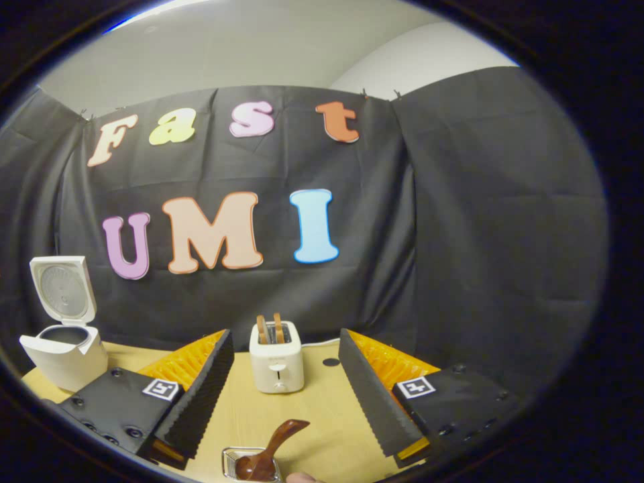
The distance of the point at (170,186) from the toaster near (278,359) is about seven hundred seventy-five millimetres.
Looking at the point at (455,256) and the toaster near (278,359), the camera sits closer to the toaster near (278,359).
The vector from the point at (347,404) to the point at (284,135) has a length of one thousand sixty-four millimetres.
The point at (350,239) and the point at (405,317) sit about four hundred ninety millimetres from each other.
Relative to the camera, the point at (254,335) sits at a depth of four hundred seventy-seven millimetres.
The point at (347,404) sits three hundred seventy millimetres from the camera.
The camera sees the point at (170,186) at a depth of six hundred fifty-eight millimetres.
